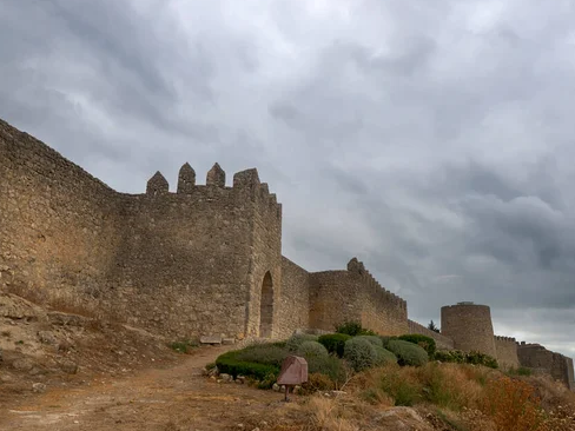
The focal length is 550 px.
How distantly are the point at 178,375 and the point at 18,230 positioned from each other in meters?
5.49

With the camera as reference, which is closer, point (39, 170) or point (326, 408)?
point (326, 408)

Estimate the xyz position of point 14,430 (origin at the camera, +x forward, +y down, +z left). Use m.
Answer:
(6.37, 2.44, 3.09)

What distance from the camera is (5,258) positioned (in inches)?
532

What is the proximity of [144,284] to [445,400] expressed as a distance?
11363 millimetres

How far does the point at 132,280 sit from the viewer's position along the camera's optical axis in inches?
721

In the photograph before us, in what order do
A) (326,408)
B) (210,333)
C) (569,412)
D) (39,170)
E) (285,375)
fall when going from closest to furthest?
(326,408) < (285,375) < (569,412) < (39,170) < (210,333)

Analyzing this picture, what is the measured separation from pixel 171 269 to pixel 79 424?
38.2ft

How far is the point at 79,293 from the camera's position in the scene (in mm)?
16472

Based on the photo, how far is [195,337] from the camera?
693 inches

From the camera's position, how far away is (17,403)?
327 inches

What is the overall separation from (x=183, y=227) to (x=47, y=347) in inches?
300

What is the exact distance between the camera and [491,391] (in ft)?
32.6

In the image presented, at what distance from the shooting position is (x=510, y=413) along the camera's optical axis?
8084 millimetres

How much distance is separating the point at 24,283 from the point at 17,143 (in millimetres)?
3535

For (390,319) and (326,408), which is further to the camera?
(390,319)

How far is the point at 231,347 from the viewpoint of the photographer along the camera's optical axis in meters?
16.9

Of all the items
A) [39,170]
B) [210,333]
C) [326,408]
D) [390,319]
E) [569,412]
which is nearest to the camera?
[326,408]

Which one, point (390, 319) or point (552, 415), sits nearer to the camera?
point (552, 415)

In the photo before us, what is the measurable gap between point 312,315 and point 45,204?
14.8 meters

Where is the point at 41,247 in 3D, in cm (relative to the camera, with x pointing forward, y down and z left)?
(1486, 86, 650)

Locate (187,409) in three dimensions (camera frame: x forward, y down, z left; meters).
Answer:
(8.11, 2.84, 1.45)

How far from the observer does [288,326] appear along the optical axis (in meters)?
23.2
